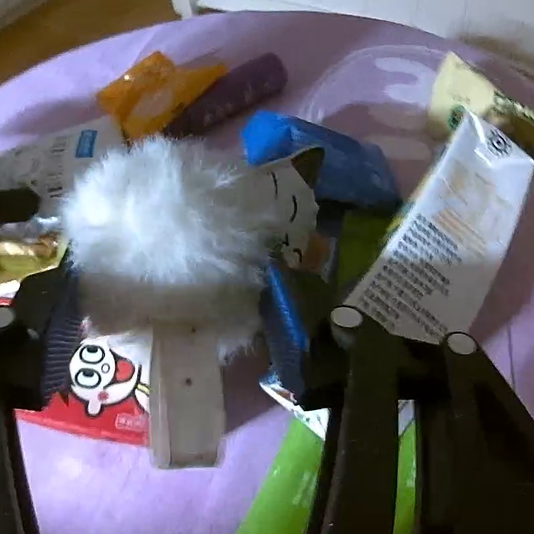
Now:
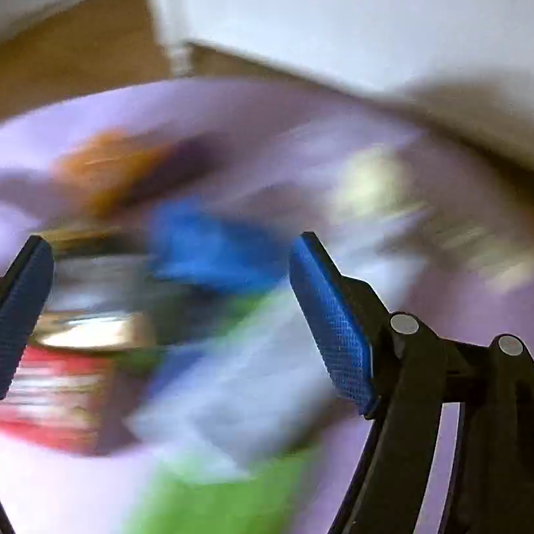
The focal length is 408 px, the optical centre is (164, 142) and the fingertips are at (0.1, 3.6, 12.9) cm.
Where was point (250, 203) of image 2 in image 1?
[328, 123]
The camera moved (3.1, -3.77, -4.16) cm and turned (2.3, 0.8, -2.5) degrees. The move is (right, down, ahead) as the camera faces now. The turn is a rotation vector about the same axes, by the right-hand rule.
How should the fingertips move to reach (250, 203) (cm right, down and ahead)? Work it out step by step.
In image 1: (328, 123)
Lens distortion: small
With the camera's turn undone = (328, 123) rotated by (-2.3, -0.8, 2.5) degrees = (322, 146)
Disparity in x = 322 - 250 = 72 px
Pixels from centre = 322 - 164 = 158 px
Depth = (focal length * move right - pixels from centre * move ahead) / disparity = (408 * 3.1 - 158 * (-4.16)) / 72 = (1264.8 - (-657.28)) / 72 = 1922.08 / 72 = 26.7 cm
Right of the camera ≈ 5.8 cm
Down from the camera ≈ 4.0 cm
From the fingertips = (right, down, depth) - fingertips = (5.8, 4.0, 26.7) - (0.1, 3.6, 12.9) = (5.7, 0.4, 13.8) cm
Between the fingers? no
